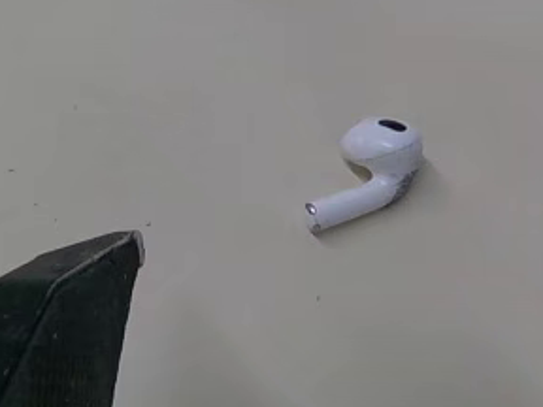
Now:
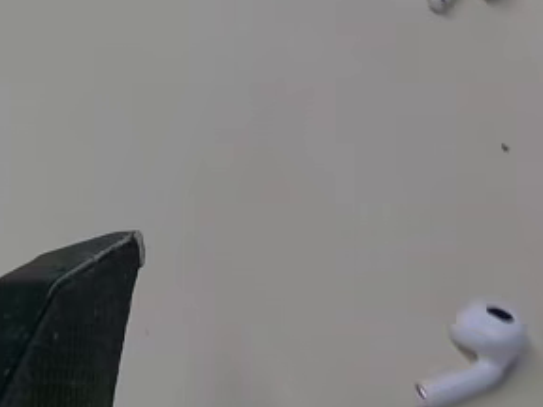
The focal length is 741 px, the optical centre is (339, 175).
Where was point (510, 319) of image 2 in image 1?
[403, 129]
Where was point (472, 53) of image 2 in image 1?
out of view
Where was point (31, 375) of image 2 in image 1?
on the gripper
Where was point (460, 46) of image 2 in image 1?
out of view
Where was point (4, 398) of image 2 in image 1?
on the gripper
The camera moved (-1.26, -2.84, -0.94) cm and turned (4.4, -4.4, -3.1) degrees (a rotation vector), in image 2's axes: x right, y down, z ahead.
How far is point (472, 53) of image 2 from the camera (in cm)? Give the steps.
In image 1: out of view, so can't triangulate
Depth by eye ≈ 22.1 cm
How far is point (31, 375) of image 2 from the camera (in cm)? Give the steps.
In image 1: it moves with the camera, so can't triangulate
Depth by eye ≈ 6.7 cm
